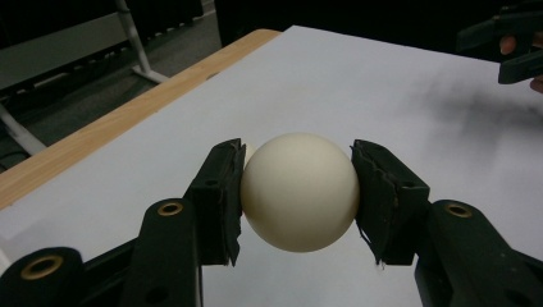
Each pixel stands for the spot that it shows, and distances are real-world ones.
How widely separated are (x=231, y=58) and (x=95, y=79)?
168.7cm

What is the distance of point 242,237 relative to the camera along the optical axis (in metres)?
0.258

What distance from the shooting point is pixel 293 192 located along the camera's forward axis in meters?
0.073

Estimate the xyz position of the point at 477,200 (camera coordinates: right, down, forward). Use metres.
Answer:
(0.207, 0.046, 0.279)

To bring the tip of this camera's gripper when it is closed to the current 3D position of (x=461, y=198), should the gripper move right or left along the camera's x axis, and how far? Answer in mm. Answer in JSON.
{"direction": "right", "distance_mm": 183}

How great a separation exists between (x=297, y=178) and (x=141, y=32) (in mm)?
2559

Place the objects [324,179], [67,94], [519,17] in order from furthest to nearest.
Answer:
[67,94] > [519,17] > [324,179]

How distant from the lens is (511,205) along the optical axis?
27.3 cm

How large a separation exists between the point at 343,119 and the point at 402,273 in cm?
21.2

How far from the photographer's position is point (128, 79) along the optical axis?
5.970 ft

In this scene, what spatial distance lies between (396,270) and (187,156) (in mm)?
253

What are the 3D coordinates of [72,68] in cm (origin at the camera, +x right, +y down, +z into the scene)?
(-135.6, -58.5, 187.7)

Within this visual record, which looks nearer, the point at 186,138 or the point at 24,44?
the point at 186,138

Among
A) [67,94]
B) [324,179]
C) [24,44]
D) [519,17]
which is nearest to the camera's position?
[324,179]

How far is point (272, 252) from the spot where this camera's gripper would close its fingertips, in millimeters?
155

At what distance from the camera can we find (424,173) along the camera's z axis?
307 mm

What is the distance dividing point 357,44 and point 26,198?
1.896ft

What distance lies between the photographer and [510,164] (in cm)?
31.1

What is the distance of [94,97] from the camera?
1.684 meters

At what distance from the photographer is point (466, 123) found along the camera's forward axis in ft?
1.200

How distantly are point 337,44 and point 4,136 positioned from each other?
1.775m

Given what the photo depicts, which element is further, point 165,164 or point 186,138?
point 186,138

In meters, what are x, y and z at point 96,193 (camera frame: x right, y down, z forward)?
(-0.192, 0.043, 0.303)

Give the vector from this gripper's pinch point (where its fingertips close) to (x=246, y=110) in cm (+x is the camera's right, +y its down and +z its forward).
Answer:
(-4.6, -7.1, 29.4)

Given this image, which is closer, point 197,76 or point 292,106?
point 292,106

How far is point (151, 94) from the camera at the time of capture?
495 millimetres

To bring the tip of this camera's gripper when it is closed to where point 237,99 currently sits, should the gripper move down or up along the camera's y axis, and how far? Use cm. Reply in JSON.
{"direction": "up", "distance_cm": 9.3}
